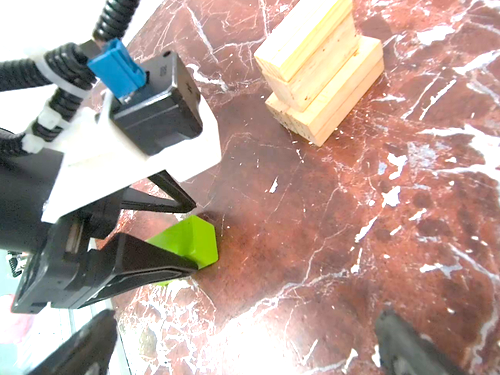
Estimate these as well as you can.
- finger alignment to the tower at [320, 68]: right by 5.5 cm, then up by 6.7 cm
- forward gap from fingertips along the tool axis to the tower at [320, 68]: 12.6 cm
